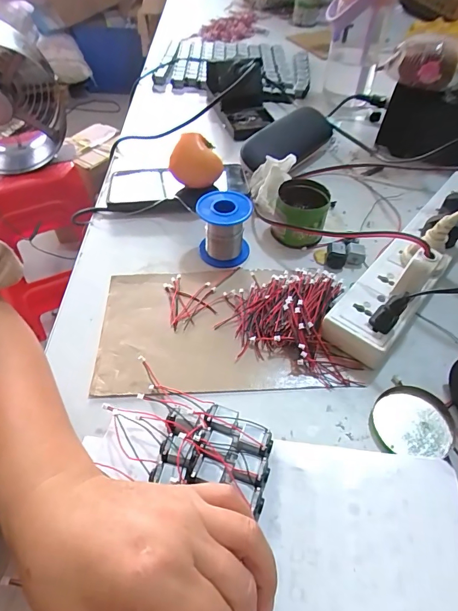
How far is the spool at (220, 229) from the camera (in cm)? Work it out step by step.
Edges: (224, 191), (224, 268)
True span ≈ 8.0 cm
Span in pixels = 268 - 191 = 77 px
Focal length ≈ 390 px
Distance = focal length · true span / span in pixels = 390 · 8.0 / 77 = 40.5 cm
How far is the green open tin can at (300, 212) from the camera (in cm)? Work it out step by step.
Edges: (300, 179), (300, 249)
True span ≈ 7.7 cm
Span in pixels = 249 - 179 = 70 px
Distance = focal length · true span / span in pixels = 390 · 7.7 / 70 = 42.9 cm
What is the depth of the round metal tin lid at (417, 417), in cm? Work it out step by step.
Edges: (369, 422), (454, 422)
True span ≈ 6.4 cm
Span in pixels = 454 - 369 = 85 px
Distance = focal length · true span / span in pixels = 390 · 6.4 / 85 = 29.4 cm
